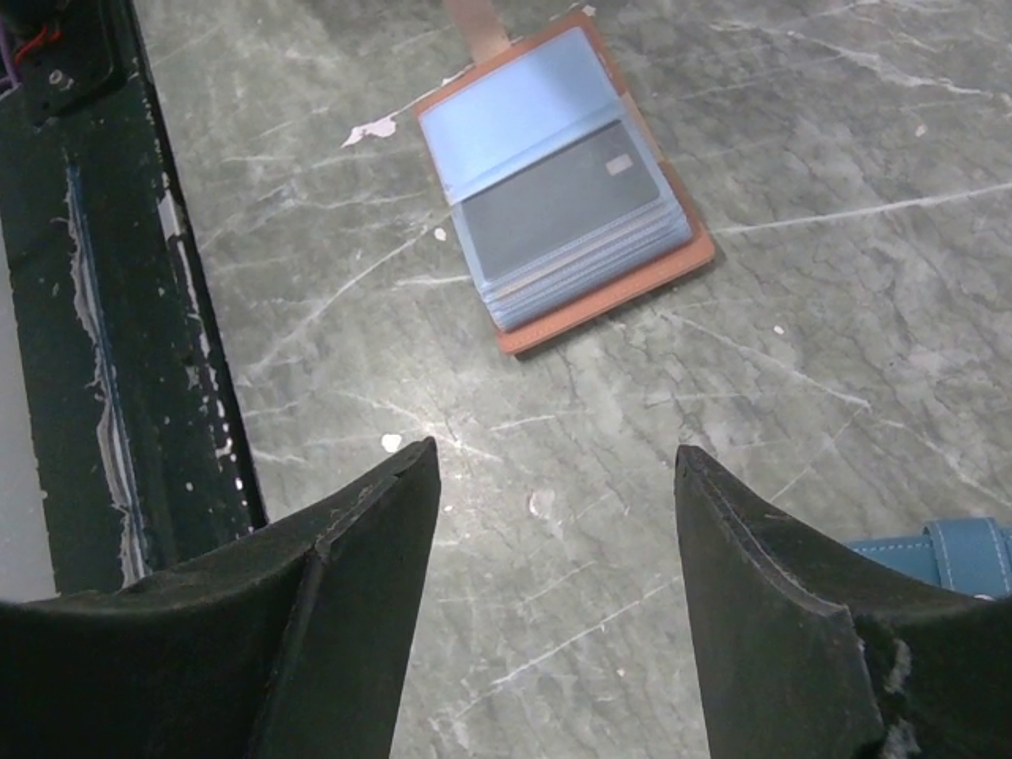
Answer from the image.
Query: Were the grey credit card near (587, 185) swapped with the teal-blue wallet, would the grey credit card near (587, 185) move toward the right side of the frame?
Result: Yes.
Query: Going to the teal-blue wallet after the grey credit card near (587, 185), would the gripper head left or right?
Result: Right.
